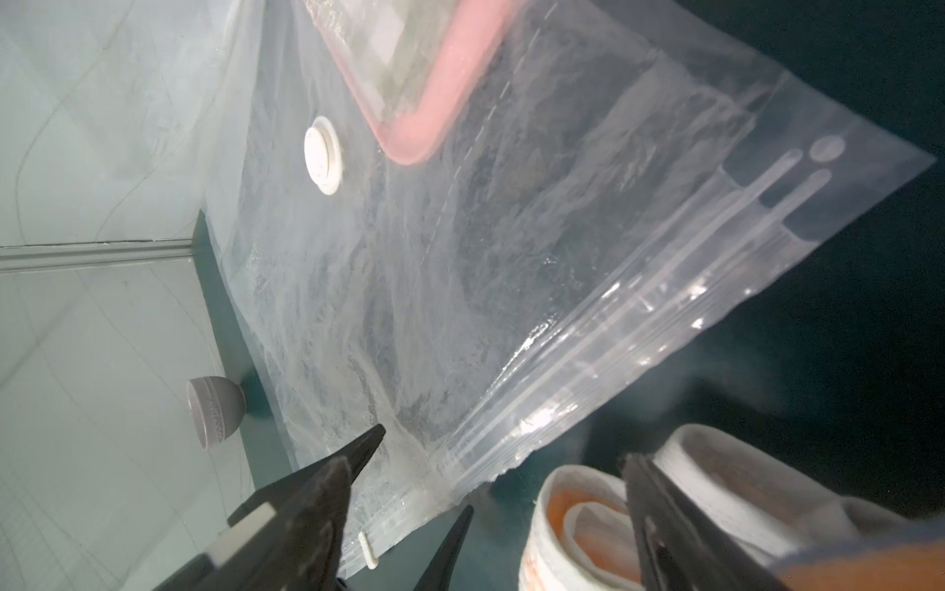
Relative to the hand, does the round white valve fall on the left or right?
I'd say left.

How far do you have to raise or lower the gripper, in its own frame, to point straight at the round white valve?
Offset is 2.6 inches up.

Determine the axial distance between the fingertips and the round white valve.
About 9.1 inches along the axis.

